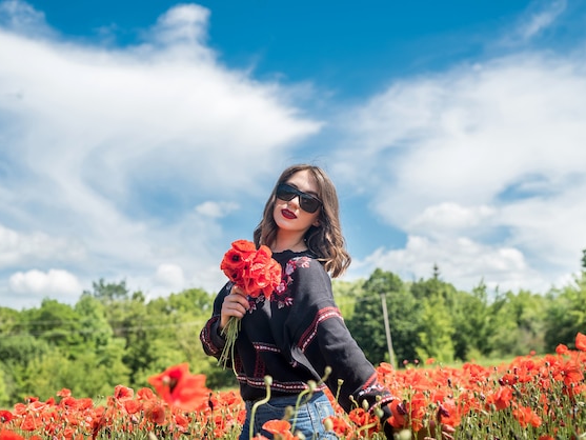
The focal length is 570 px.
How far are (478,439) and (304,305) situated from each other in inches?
40.0

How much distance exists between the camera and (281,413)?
281cm

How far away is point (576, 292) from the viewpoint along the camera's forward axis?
34.0 m

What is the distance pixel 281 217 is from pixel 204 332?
0.80 m

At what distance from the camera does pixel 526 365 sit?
432 cm

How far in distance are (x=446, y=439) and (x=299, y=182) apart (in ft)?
5.66

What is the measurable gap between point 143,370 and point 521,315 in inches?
1146

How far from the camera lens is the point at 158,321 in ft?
147

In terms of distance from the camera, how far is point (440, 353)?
34.6 meters

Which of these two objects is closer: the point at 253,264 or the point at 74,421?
the point at 253,264

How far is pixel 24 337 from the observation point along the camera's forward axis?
43.9m

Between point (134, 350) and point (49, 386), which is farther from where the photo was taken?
point (134, 350)

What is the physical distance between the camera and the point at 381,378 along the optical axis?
4857mm

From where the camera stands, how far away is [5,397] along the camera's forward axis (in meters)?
35.0

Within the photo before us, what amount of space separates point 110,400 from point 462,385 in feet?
8.59

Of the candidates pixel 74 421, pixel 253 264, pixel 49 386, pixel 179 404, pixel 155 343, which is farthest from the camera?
pixel 155 343

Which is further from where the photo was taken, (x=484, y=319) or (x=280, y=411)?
(x=484, y=319)

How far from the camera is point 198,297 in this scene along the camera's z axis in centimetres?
5546

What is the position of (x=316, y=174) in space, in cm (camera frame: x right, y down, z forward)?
(15, -29, 356)

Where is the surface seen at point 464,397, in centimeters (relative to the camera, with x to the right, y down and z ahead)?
(113, 117, 373)

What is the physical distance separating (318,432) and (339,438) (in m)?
0.12

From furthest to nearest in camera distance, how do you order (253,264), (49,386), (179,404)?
(49,386) → (253,264) → (179,404)

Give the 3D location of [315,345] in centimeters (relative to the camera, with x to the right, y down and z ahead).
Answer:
(11, 63, 283)
